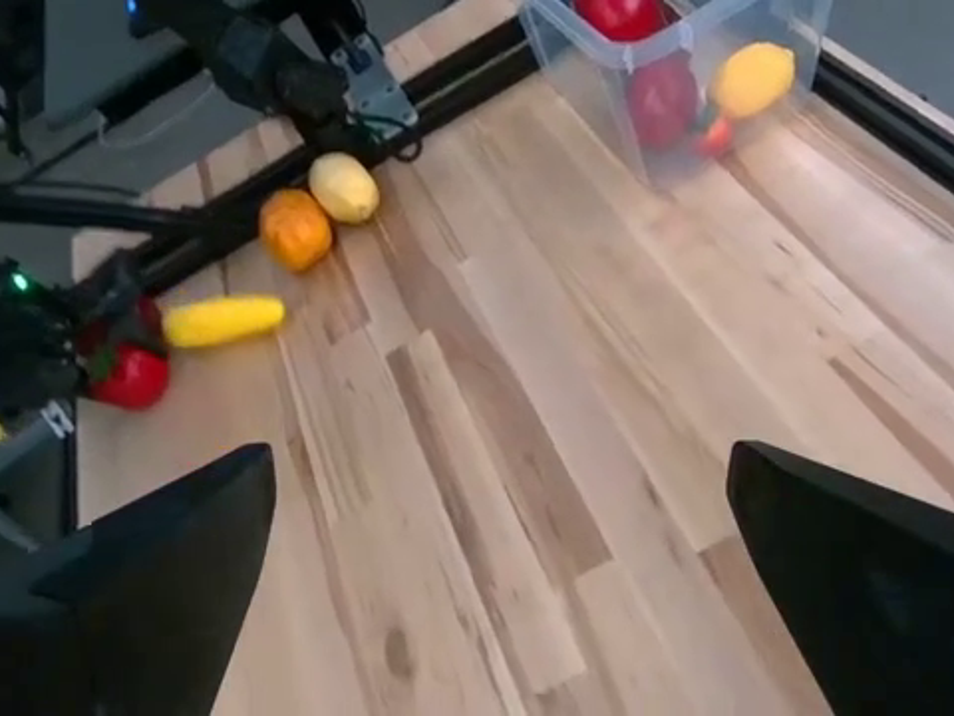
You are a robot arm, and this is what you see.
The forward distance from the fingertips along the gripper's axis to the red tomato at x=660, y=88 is 37 centimetres.
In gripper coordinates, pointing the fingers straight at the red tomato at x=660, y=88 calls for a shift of 13 centimetres right and 7 centimetres up.
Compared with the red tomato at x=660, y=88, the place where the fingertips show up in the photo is lower.
